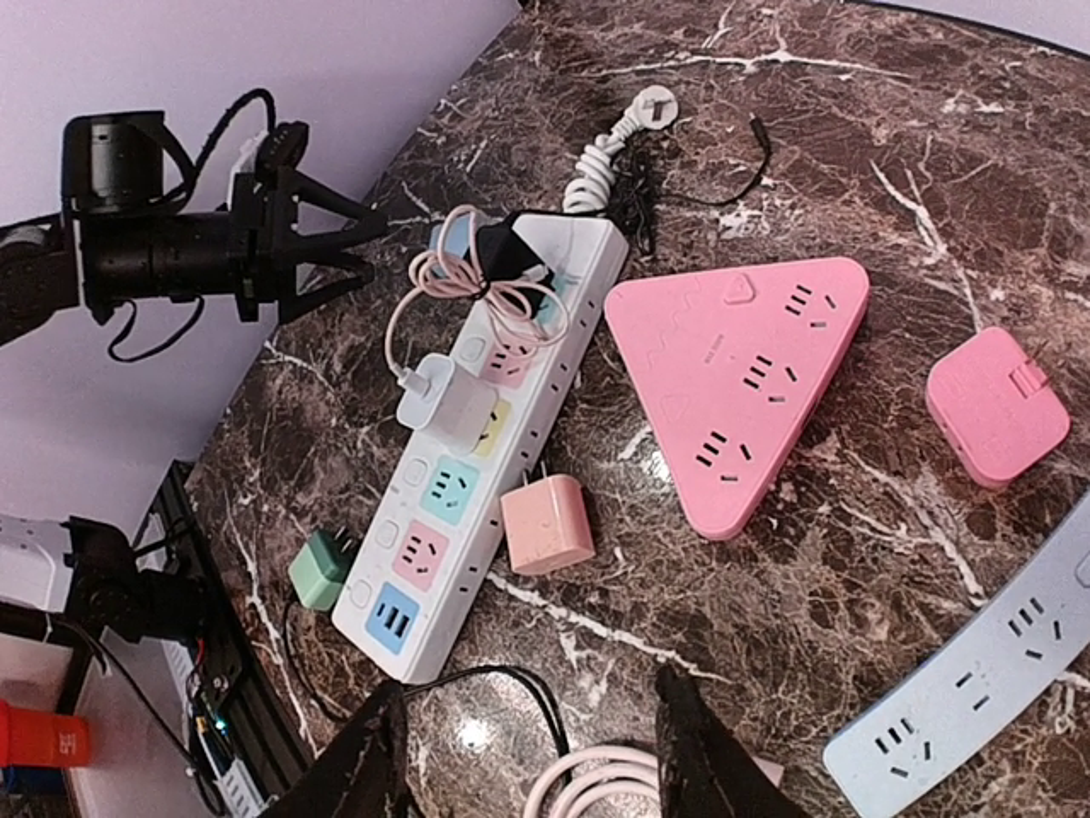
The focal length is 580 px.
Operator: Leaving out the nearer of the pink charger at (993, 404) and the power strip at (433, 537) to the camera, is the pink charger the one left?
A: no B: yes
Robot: A
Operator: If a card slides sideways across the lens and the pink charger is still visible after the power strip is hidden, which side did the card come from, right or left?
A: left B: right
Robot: A
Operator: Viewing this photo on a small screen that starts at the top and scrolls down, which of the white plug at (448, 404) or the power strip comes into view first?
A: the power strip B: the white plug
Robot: B
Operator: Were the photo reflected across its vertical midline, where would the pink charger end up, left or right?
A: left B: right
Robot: A
